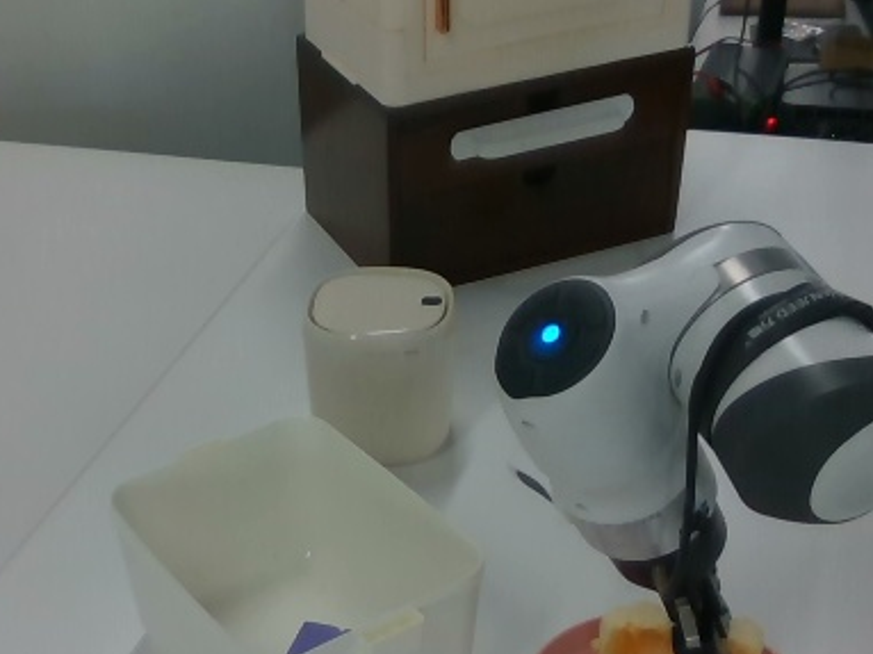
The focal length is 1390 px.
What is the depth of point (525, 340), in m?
0.723
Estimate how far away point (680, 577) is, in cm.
85.4
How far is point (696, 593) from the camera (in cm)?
87.5
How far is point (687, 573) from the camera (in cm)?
85.0
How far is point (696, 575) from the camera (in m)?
0.857
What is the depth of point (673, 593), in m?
0.868
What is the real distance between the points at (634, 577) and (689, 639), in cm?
6.0
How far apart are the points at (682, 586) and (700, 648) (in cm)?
4.7
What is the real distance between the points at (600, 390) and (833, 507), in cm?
12.5
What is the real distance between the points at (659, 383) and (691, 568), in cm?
16.6
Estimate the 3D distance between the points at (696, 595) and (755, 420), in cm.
22.2
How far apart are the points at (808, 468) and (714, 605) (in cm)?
27.3
